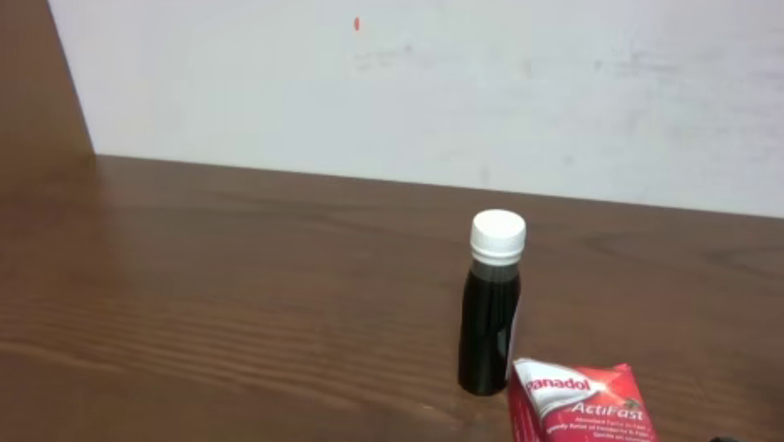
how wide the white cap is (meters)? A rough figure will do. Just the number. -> 0.03
